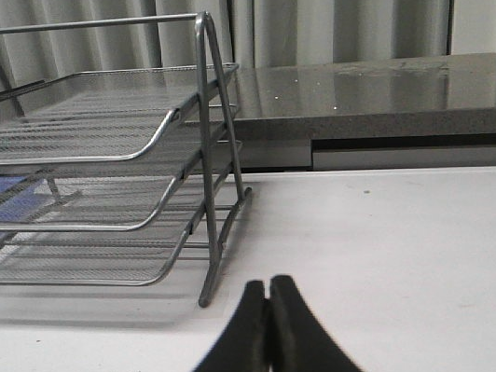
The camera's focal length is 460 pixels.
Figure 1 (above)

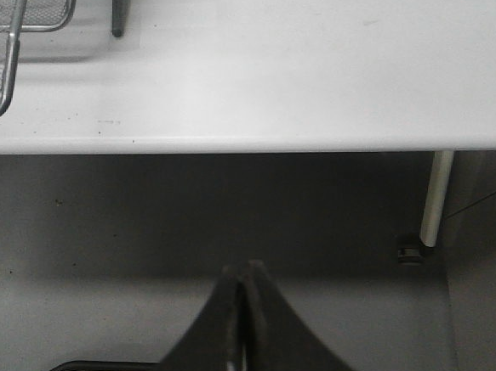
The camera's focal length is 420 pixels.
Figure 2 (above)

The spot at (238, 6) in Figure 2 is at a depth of 41.5 cm.
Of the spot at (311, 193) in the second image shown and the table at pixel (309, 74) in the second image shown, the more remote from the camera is the spot at (311, 193) in the second image shown.
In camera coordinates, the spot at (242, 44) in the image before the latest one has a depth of 126.5 cm.
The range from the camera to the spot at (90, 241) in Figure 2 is 111.6 cm.
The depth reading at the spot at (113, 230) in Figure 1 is 39.8 cm.
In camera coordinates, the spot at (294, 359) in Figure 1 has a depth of 7.6 cm.
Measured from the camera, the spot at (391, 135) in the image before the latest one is 70.8 cm away.
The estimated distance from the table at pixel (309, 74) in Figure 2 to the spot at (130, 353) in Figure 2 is 89.3 cm.
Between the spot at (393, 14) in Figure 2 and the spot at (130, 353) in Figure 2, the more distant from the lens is the spot at (130, 353) in Figure 2.
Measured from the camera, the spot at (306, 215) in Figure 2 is 110.2 cm away.
